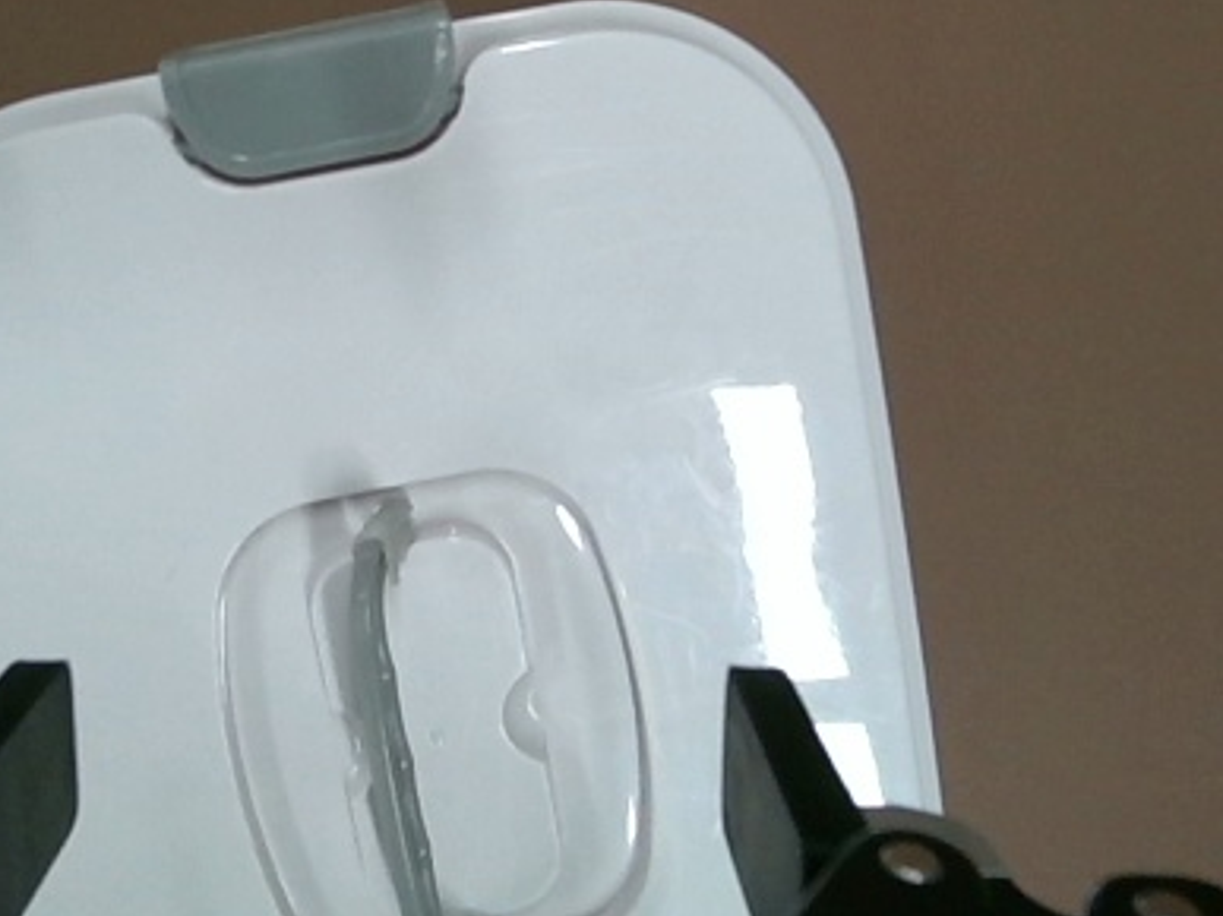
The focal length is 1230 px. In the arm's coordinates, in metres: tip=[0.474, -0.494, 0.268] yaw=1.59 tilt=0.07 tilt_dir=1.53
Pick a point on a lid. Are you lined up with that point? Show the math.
Lid: at (396, 462)
Where the gripper would land: (394, 498)
Offset right in the image ≈ 0.001 m
Offset up in the image ≈ 0.009 m
Image right, in the arm's axes = (cos(yaw), sin(yaw)) = (cos(1.59), sin(1.59)) = (-0.019, 1.000)
Image up, in the arm's axes = (-sin(yaw), cos(yaw)) = (-1.000, -0.019)
Move = offset right × image right + offset up × image up = 0.001 × (-0.019, 1.000) + 0.009 × (-1.000, -0.019) = (-0.009, 0.001) m
Goal = tip + move = (0.474, -0.494) + (-0.009, 0.001) = (0.465, -0.493) m
Distance to move = √((-0.009)² + 0.001²) = 0.009 m
Lined up (within 0.02 m)? 0.009 < 0.02, so yes
